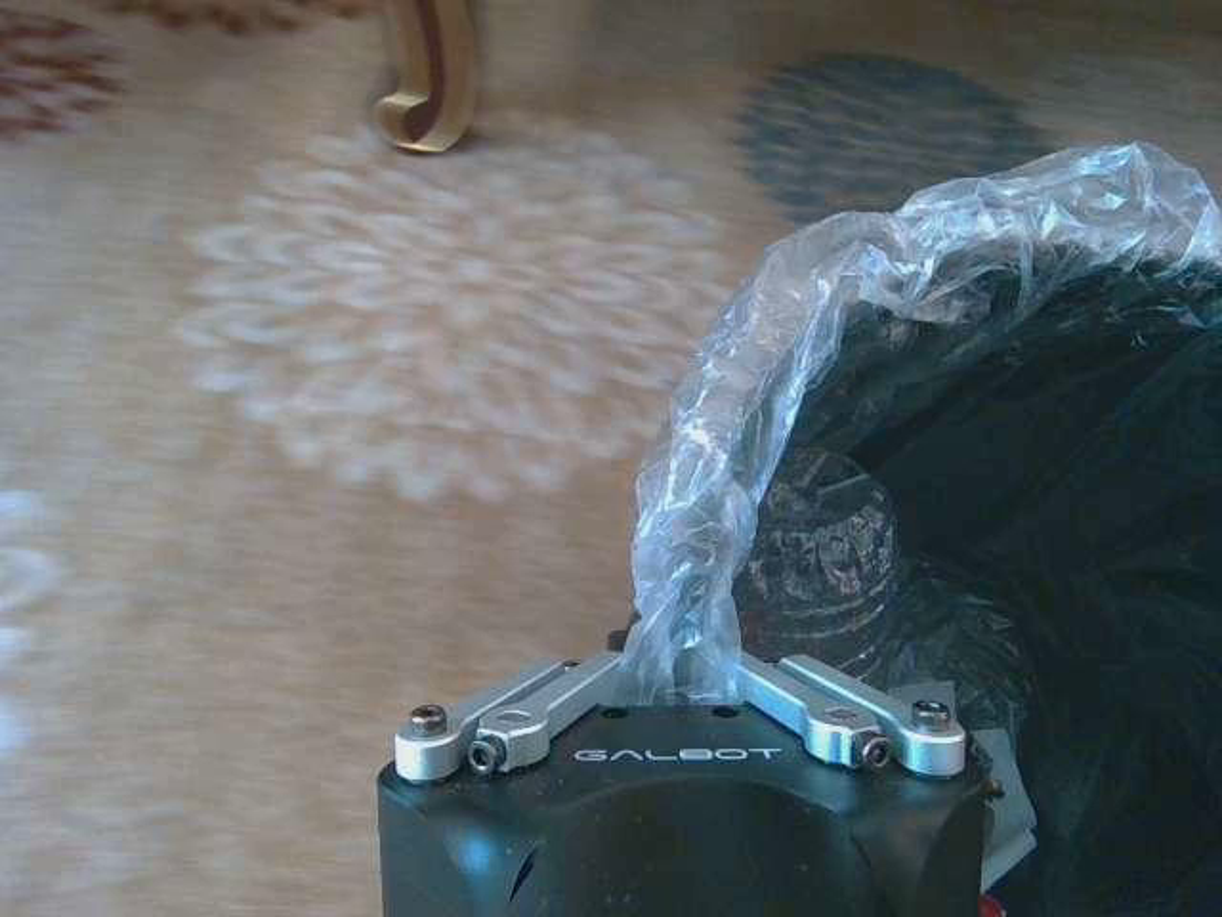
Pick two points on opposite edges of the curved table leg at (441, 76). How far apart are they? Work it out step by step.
Actual span ≈ 6.7 cm
Edges: (397, 75), (475, 78)
Apparent span = sqrt((475 - 397)^2 + (78 - 75)^2) = 78 px
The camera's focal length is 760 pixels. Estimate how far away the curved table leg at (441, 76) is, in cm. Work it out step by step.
Distance = focal length * actual span / apparent span = 760 * 6.7 / 78 = 65.3 cm
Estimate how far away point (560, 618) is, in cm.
49.2
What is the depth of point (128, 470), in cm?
51.2
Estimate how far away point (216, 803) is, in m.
0.41
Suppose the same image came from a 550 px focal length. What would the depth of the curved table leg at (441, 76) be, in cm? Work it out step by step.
Distance = focal length * actual span / apparent span = 550 * 6.7 / 78 = 47.2 cm
